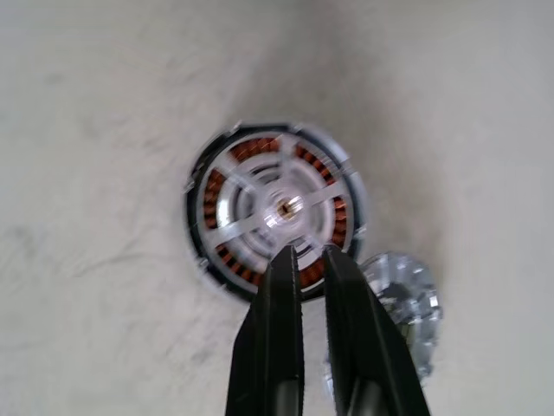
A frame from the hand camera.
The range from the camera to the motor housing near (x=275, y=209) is 155 millimeters.
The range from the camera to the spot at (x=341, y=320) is 72 millimeters.
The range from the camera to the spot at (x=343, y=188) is 166 millimeters.
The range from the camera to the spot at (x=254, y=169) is 158 millimeters.
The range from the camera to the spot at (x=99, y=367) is 133 millimeters.
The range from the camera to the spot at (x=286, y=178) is 159 millimeters.
